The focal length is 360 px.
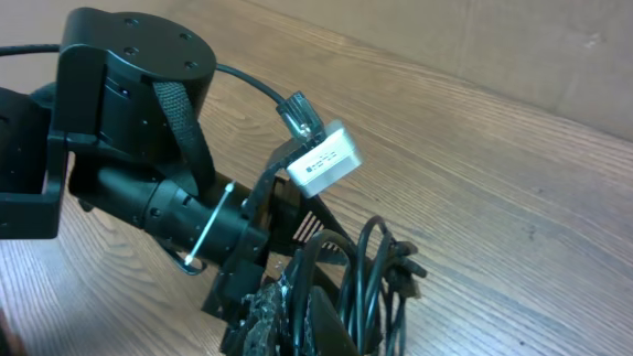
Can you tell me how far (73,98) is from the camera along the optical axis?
164 mm

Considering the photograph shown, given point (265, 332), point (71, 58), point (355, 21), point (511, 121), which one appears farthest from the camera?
point (355, 21)

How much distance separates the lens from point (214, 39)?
0.81 meters

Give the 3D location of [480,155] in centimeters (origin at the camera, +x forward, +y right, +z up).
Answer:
(49.3, 22.2, 3.0)

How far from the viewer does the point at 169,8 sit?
3.054ft

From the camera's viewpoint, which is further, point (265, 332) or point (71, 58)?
point (71, 58)

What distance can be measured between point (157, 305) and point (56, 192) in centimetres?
34.4

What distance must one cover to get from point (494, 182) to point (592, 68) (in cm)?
17.0

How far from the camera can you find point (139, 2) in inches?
34.30

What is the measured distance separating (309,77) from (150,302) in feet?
1.48

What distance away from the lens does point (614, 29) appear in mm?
387

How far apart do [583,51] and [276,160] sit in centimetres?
41.7

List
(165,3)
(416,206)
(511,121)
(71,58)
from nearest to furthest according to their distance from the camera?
1. (71,58)
2. (416,206)
3. (511,121)
4. (165,3)

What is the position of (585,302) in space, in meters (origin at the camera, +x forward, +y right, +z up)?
(0.376, 0.275, -0.128)

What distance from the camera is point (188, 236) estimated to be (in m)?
0.21

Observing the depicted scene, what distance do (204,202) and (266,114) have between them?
436 millimetres

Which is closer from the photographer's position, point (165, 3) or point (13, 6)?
point (13, 6)

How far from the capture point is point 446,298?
0.41 m

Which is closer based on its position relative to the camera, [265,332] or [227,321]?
[265,332]

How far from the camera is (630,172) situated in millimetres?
438

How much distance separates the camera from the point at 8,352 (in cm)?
48.1

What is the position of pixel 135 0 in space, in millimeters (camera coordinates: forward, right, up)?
(862, -453, 443)

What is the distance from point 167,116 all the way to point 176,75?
0.02 m
